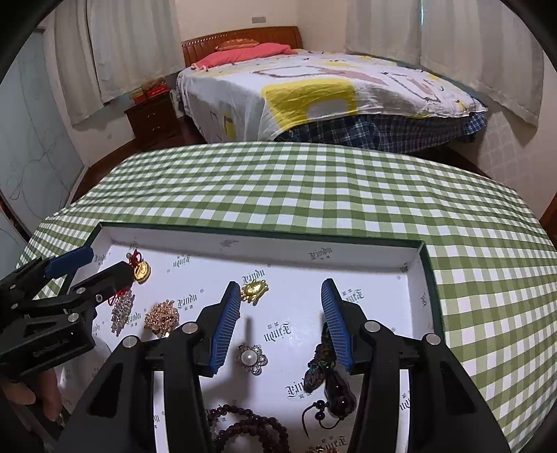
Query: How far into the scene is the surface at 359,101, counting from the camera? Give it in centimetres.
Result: 39.3
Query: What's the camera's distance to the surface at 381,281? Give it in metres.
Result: 0.152
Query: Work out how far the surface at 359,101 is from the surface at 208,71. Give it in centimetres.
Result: 134.1
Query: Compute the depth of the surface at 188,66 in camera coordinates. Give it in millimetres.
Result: 1493
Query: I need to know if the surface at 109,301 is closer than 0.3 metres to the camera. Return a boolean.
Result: True
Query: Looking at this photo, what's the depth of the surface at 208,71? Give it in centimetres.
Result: 114.0
